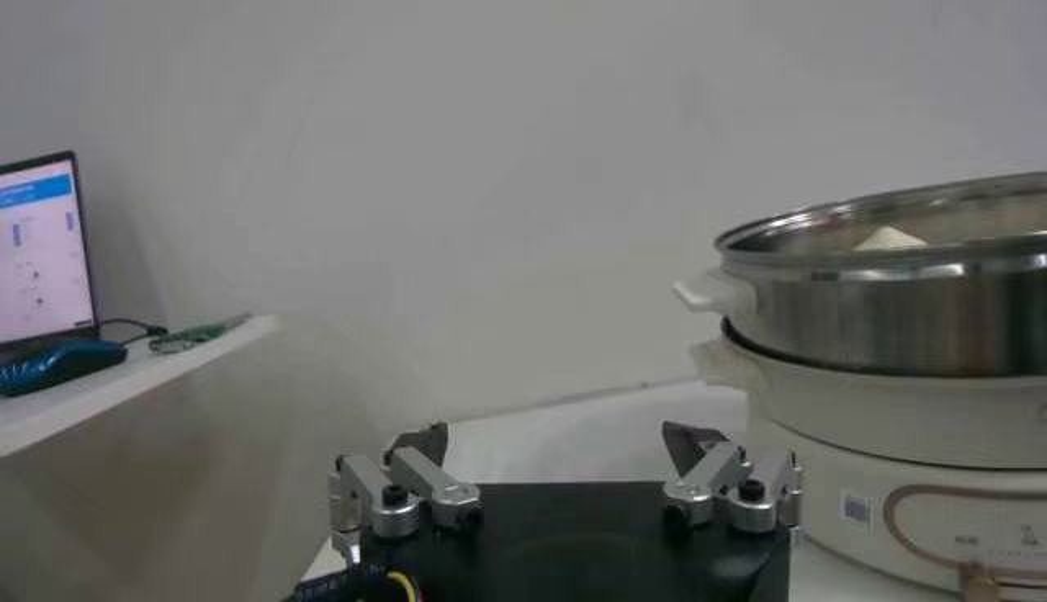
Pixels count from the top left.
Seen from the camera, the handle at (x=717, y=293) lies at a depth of 0.382 m.
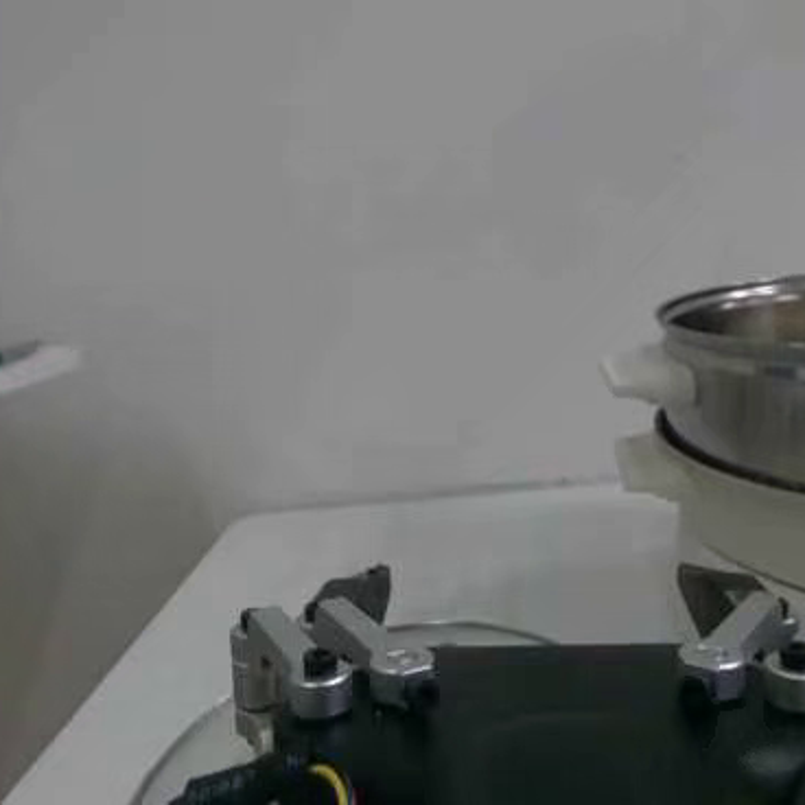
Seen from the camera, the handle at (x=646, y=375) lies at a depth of 0.412 m.
